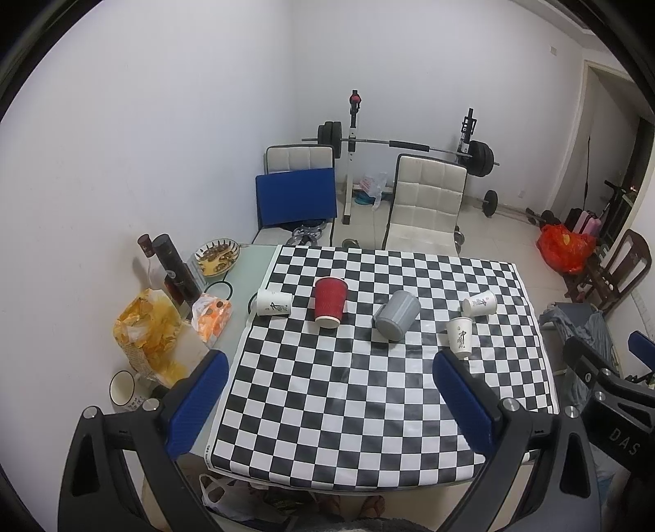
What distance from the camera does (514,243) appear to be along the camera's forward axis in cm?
202.9

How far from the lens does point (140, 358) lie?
0.384 meters

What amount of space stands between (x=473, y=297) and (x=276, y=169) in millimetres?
1262

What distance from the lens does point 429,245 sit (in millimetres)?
1328

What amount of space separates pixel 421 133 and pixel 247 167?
175.9 centimetres

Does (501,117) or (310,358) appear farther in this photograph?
(501,117)

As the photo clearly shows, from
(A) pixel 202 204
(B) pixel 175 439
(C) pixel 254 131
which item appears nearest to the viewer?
(B) pixel 175 439

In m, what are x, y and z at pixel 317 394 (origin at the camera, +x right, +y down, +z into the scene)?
(-0.025, 0.263, 0.524)

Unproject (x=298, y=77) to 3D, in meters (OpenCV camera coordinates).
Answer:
(-0.273, -1.810, 1.733)

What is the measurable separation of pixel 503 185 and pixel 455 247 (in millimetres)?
1775

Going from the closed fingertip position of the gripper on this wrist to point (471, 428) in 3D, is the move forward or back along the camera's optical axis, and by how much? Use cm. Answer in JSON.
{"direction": "back", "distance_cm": 5.7}

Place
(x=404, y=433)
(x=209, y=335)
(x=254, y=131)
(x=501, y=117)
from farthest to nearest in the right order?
(x=501, y=117)
(x=254, y=131)
(x=209, y=335)
(x=404, y=433)

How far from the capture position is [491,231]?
2.143 metres

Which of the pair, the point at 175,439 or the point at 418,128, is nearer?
the point at 175,439

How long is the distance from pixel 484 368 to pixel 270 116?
5.597 feet

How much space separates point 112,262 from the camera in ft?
1.458

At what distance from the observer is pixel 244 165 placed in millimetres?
1128

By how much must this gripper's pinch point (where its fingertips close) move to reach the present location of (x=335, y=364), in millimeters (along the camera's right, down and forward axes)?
(16, 170, 443)

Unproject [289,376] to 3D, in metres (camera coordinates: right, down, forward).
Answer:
(-0.093, 0.231, 0.555)

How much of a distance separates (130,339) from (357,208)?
2249 millimetres

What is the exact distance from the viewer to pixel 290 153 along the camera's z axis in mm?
1333

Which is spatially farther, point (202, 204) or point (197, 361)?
point (202, 204)

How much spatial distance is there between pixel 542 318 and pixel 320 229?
154.9cm

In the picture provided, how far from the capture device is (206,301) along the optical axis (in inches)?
24.45

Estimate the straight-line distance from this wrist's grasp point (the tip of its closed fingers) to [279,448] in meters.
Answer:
0.459

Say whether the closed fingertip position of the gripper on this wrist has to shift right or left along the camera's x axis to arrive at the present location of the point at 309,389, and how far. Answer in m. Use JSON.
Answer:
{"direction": "left", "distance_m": 0.043}

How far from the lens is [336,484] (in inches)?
15.06
